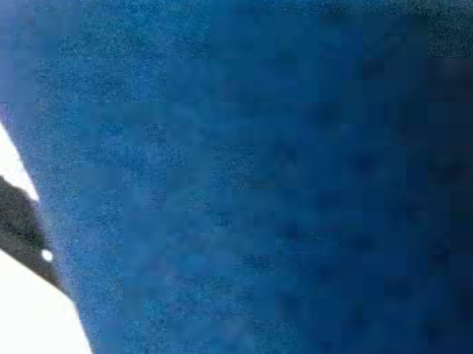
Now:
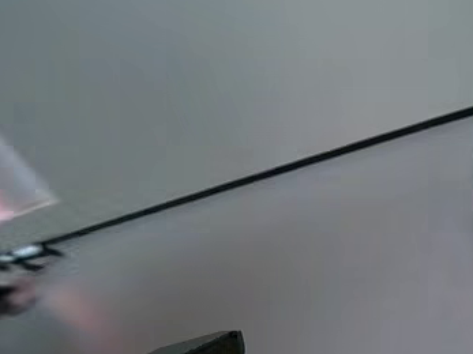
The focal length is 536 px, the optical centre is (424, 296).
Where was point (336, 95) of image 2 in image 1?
out of view
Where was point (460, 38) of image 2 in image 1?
out of view
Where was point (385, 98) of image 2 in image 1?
out of view
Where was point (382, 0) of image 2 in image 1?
out of view
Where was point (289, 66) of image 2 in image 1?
out of view
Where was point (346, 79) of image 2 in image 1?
out of view
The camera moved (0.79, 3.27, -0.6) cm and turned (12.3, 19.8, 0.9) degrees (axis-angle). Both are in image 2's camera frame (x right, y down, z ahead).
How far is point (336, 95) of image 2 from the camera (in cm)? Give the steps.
Same point in image 1: out of view, so can't triangulate
Estimated depth: about 184.4 cm
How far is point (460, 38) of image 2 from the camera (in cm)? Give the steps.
Same point in image 1: out of view, so can't triangulate
Estimated depth: about 166.1 cm
